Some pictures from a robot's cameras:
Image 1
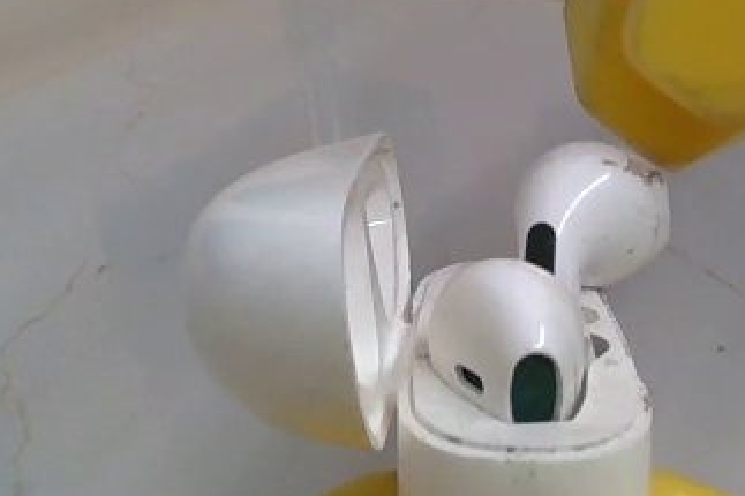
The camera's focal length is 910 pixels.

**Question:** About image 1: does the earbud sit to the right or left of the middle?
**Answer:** right

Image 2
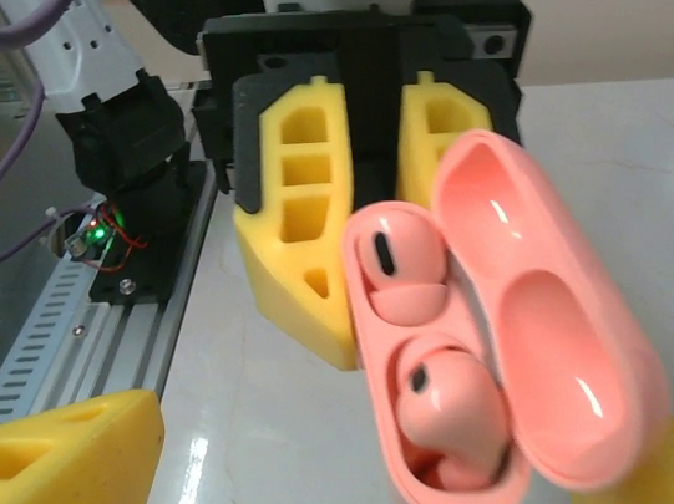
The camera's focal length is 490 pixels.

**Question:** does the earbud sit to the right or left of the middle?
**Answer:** right

